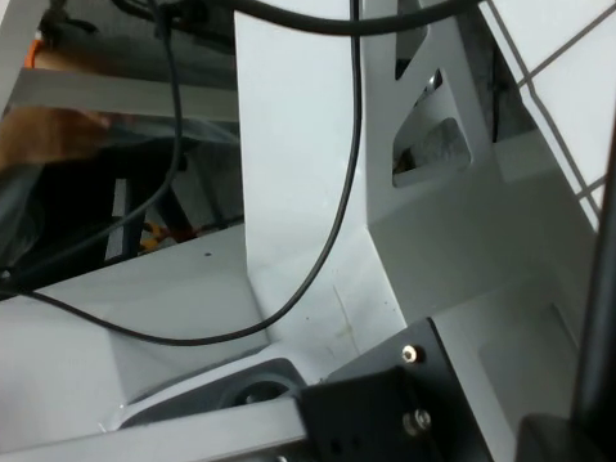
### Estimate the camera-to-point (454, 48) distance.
Roughly 433 mm

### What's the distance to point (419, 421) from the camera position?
Roughly 280 mm

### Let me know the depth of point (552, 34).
Roughly 283 mm

